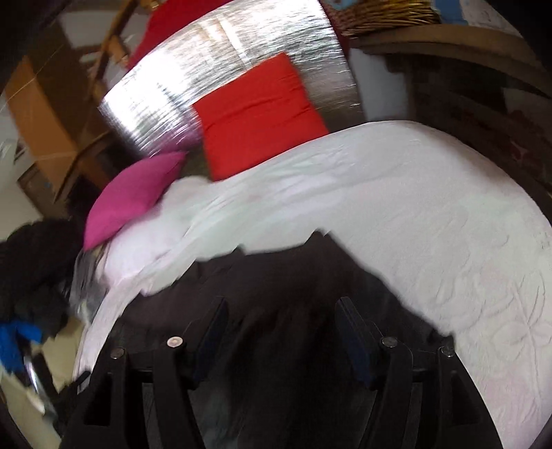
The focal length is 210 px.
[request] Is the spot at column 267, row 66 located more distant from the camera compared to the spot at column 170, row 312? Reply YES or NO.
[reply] YES
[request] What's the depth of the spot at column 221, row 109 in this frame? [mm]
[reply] 624 mm
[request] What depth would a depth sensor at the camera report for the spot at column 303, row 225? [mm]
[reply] 318 mm
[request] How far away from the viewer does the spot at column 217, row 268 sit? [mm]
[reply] 306 mm
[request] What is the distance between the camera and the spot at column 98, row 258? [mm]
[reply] 559 mm
